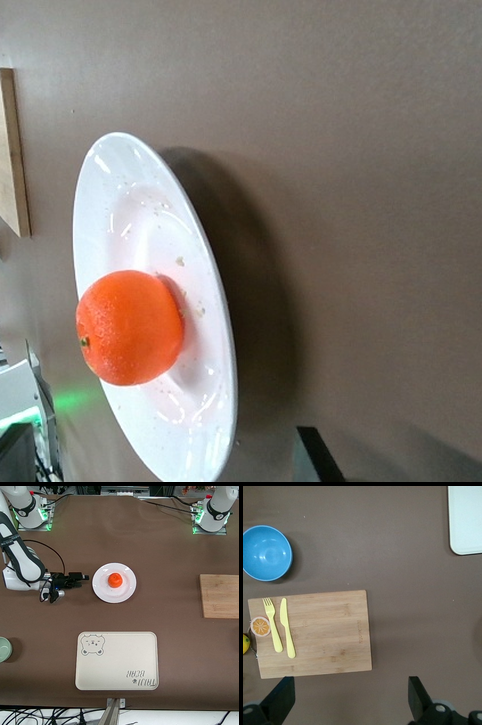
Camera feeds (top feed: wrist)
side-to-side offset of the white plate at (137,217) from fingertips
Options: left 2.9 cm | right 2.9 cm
left 2.9 cm
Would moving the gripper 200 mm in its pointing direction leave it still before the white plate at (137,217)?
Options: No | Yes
No
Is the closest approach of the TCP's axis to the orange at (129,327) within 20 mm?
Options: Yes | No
No
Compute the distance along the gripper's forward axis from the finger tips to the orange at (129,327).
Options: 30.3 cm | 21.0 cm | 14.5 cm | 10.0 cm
10.0 cm
